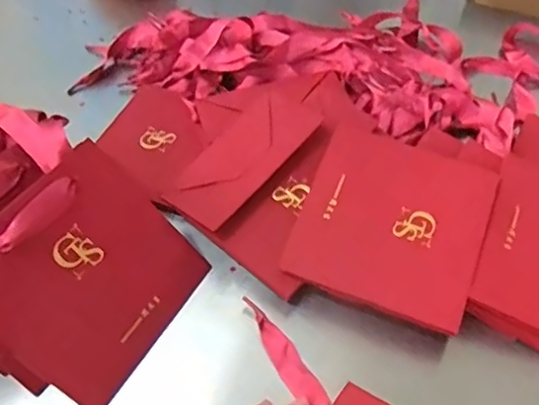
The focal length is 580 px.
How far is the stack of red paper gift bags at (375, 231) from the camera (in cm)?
45.1
